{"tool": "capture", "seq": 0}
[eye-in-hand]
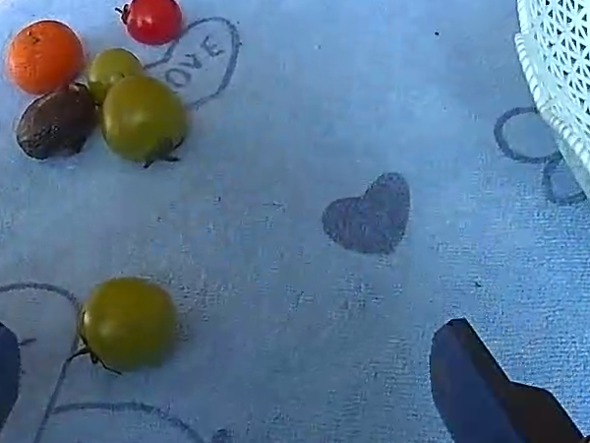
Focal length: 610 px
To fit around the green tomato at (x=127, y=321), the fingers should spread 3.1 centimeters.
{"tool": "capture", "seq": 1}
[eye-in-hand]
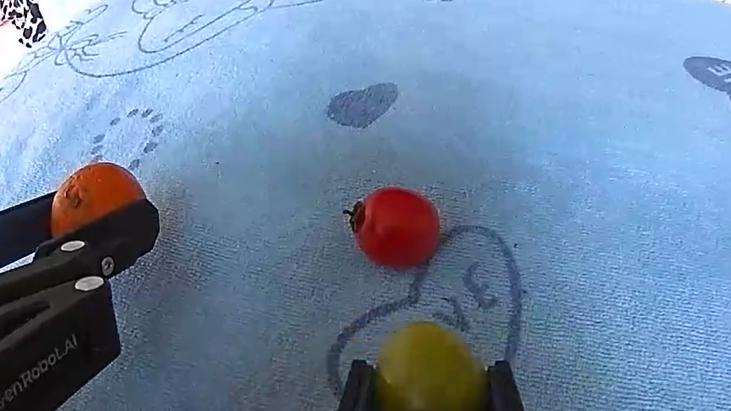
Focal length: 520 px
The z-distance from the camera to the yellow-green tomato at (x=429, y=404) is 10.7 centimeters.
